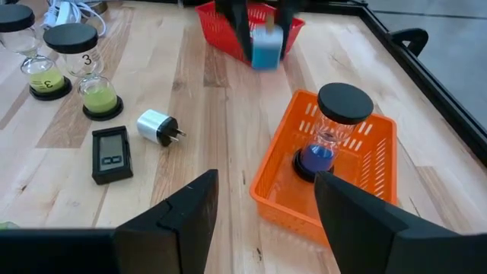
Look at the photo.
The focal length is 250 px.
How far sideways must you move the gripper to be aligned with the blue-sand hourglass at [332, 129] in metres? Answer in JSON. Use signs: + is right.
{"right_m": 0.07}
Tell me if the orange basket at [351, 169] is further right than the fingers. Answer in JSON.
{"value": true}
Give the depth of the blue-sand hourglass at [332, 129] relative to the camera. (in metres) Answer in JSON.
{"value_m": 0.22}
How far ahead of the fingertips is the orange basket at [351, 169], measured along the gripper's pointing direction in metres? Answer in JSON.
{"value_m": 0.16}
